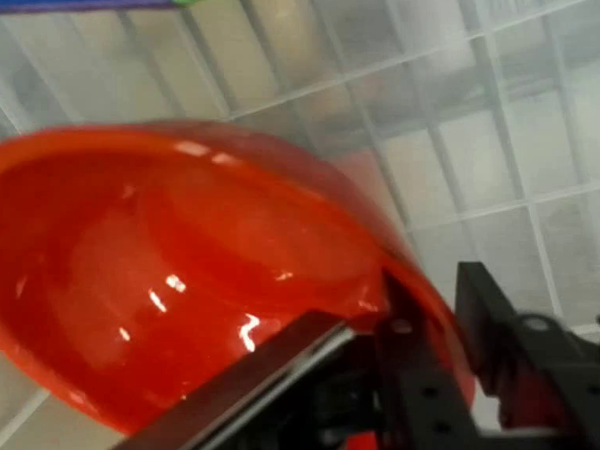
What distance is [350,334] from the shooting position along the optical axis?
0.399 feet

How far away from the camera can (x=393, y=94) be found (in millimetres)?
184

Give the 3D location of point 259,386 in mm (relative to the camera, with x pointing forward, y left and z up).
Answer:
(105, 7, -29)

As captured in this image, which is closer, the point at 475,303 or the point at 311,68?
the point at 475,303

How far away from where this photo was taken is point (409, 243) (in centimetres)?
21.4

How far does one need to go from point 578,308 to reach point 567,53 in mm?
98

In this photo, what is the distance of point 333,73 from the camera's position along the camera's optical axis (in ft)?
0.610

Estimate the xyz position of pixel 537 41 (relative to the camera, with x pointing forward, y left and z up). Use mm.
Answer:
(165, -69, 53)

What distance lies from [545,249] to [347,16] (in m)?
0.105

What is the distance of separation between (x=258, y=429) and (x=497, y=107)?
0.420ft

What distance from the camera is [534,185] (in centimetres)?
18.9

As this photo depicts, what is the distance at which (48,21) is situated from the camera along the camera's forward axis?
0.202 m

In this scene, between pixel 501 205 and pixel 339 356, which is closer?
pixel 339 356

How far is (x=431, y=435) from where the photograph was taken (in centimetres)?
8.4

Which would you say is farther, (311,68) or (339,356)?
(311,68)

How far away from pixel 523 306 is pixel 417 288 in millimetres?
98

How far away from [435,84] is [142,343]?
0.135 m

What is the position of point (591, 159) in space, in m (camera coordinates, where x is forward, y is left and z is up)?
(0.179, -0.093, 0.021)

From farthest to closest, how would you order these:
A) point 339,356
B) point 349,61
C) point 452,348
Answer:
point 349,61
point 452,348
point 339,356

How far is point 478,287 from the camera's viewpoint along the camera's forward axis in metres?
0.145

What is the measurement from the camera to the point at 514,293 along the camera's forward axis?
0.705 ft

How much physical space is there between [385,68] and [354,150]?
0.031m

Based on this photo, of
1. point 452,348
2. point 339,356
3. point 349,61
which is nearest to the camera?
point 339,356
